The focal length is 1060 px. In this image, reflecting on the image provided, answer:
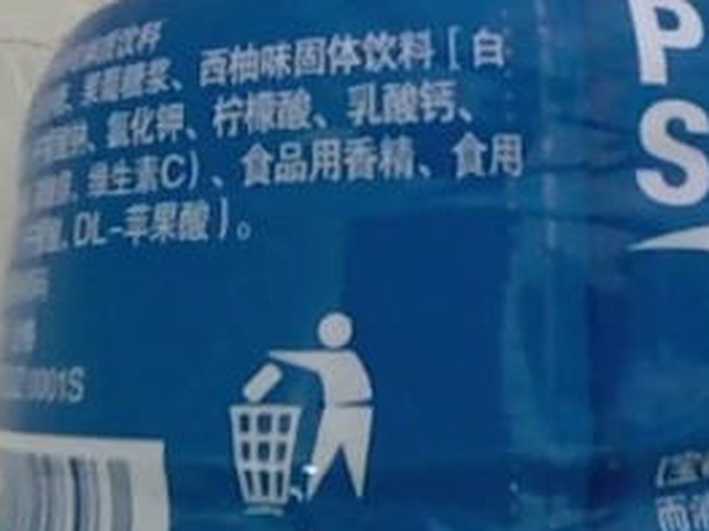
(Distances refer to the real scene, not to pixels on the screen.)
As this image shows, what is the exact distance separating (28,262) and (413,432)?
0.031 m

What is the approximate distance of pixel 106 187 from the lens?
0.070 m

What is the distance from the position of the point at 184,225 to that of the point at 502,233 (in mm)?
19

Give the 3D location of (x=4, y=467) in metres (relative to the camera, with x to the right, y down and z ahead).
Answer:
(-0.022, 0.013, 0.075)

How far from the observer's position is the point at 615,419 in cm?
6.1

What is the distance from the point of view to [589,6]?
64mm

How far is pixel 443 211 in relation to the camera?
61 mm

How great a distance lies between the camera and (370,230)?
0.062m

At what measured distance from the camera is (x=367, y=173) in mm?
62

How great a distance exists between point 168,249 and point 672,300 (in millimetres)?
30

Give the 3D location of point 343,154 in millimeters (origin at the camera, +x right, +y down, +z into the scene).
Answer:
(-1, -7, 63)

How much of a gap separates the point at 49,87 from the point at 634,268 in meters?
0.044

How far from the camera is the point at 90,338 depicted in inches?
2.70

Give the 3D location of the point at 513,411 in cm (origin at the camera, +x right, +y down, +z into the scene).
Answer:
(0.9, 0.8, 6.0)

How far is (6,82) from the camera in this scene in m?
0.117

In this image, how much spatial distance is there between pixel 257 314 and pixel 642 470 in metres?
0.024

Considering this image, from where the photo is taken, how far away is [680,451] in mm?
62
